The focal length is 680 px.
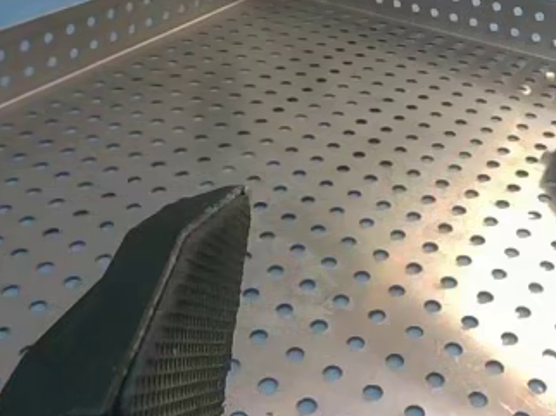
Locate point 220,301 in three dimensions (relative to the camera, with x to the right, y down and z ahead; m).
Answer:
(-0.007, 0.012, 0.093)

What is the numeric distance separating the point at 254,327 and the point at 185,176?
0.101 meters

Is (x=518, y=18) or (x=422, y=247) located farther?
(x=518, y=18)

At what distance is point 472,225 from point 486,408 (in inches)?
3.61

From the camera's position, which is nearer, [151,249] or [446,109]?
[151,249]

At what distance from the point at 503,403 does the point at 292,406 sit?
64 millimetres

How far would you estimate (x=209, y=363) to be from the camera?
0.284 ft

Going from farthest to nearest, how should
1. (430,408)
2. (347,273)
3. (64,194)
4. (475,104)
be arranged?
(475,104), (64,194), (347,273), (430,408)

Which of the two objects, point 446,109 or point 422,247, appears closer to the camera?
point 422,247

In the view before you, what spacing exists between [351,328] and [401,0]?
0.991 feet

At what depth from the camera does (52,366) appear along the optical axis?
67mm

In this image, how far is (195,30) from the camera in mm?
454

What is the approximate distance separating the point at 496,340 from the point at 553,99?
19.2 centimetres

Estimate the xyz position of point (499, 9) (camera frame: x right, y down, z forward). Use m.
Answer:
(0.145, -0.130, 0.422)

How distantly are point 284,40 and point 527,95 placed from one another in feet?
0.534

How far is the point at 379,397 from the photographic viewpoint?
212 mm

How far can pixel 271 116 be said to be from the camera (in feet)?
1.175

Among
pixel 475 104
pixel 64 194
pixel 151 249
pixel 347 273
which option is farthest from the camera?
pixel 475 104

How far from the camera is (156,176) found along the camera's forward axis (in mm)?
314

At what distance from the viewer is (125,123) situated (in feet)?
1.164

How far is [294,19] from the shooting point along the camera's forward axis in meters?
0.470

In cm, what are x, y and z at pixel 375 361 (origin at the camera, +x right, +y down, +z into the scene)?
(3.2, 5.0, 22.1)

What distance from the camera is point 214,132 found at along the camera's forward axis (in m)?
0.346
